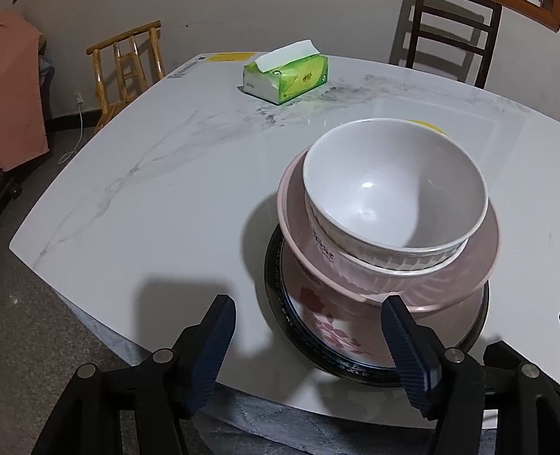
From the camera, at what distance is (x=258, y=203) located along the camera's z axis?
0.311 metres

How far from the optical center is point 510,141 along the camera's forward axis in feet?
1.213

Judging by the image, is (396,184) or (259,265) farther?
(259,265)

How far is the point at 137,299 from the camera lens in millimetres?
248

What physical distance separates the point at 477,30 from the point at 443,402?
1345 millimetres

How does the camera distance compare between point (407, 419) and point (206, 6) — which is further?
point (206, 6)

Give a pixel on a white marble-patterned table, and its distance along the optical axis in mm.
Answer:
[135, 190], 345 mm

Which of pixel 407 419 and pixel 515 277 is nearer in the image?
pixel 407 419

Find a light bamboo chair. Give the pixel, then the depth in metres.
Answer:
(125,68), 1.168 metres

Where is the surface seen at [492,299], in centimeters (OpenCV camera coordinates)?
(20.7, 7.3, 21.2)

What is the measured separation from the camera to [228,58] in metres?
0.638

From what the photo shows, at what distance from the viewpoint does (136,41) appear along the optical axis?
1090 millimetres

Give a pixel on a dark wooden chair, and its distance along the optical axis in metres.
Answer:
(451, 31), 0.793 metres

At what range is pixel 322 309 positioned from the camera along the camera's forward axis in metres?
0.207

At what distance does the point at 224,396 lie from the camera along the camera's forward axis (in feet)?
0.773

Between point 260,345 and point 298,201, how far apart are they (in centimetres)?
12.2

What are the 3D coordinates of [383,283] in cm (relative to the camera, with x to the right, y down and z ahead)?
(5.7, 3.1, 14.7)

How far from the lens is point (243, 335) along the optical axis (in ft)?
0.731

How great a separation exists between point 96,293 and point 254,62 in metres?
0.411

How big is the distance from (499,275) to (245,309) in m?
0.260
